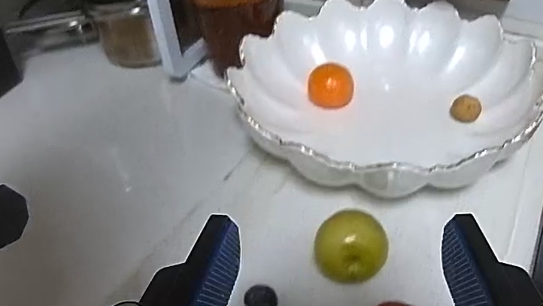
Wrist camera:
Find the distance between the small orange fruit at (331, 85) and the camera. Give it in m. Approximately 0.433 meters
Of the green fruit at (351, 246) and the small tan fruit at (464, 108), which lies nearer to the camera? The green fruit
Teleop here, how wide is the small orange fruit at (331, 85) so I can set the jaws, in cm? Approximately 4.6 centimeters
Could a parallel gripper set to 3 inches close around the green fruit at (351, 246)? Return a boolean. True
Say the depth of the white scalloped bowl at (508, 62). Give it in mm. Approximately 439 millimeters
